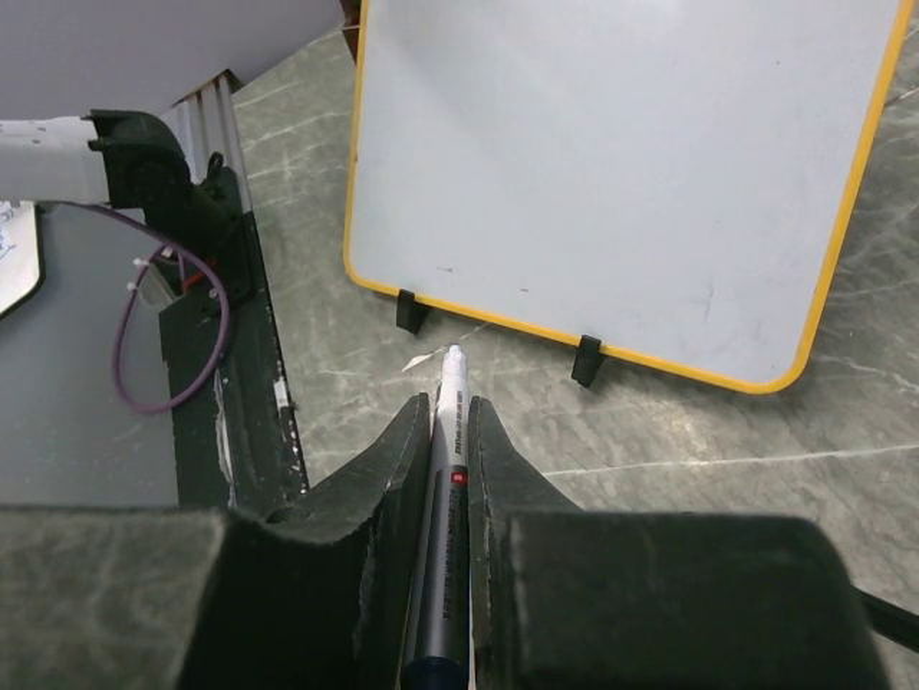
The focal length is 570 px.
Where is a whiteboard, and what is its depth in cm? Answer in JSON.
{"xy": [629, 173], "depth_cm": 33.9}
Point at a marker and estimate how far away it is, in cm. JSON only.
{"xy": [435, 654], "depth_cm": 8.6}
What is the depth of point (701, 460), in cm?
34.2
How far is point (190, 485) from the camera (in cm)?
47.4
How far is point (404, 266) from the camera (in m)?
0.445
